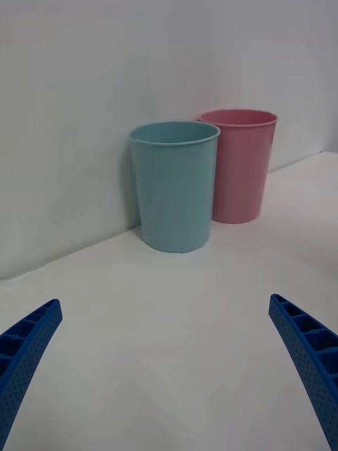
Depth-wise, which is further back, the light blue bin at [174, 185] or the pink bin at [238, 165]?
the pink bin
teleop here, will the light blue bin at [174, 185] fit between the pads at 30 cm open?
yes
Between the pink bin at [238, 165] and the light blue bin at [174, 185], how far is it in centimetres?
~16.6 cm
